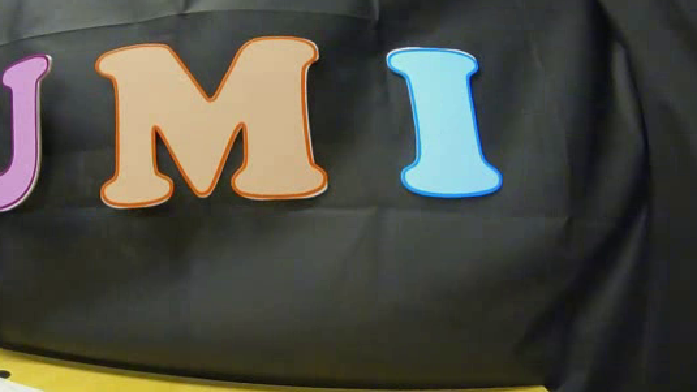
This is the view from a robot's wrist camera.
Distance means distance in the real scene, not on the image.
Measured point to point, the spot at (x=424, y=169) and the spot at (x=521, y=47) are 34.5 cm apart.
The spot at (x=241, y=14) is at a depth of 65.5 cm.
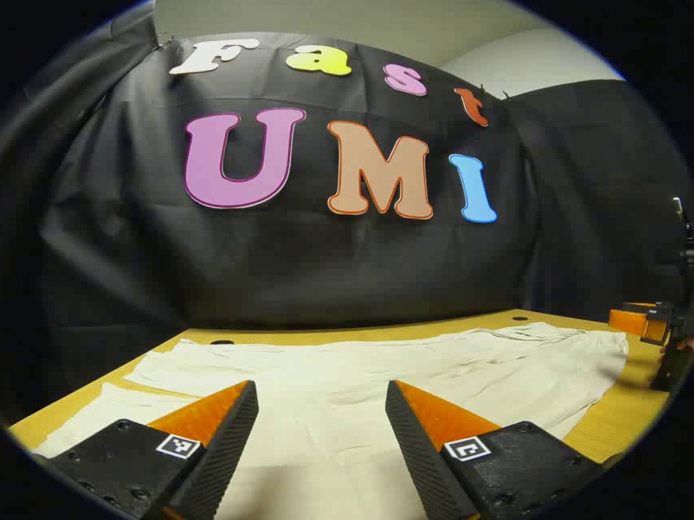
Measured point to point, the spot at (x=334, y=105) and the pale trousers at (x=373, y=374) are 75.9 cm apart.
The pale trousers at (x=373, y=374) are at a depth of 32.2 cm.
